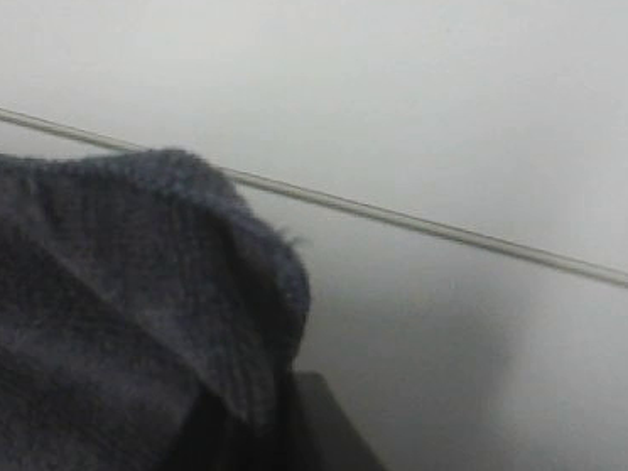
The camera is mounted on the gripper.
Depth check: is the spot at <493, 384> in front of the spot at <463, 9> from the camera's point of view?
yes
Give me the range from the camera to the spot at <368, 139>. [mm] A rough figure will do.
I'd estimate 192 mm.
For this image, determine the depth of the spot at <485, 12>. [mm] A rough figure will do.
Looks like 198 mm.
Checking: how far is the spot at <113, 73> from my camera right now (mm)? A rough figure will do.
The depth is 216 mm.
